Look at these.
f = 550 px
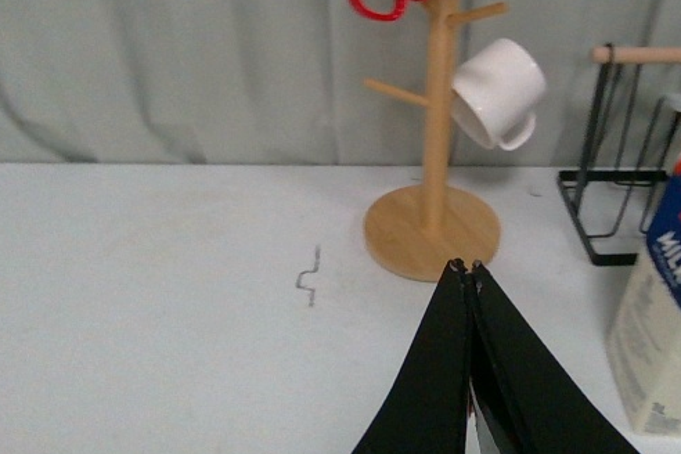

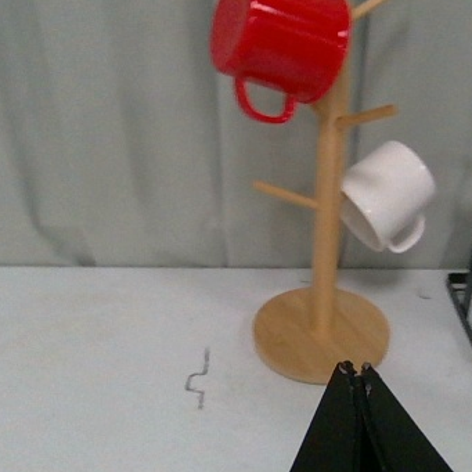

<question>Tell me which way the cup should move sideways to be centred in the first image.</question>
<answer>left</answer>
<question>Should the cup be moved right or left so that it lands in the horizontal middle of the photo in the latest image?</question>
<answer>left</answer>
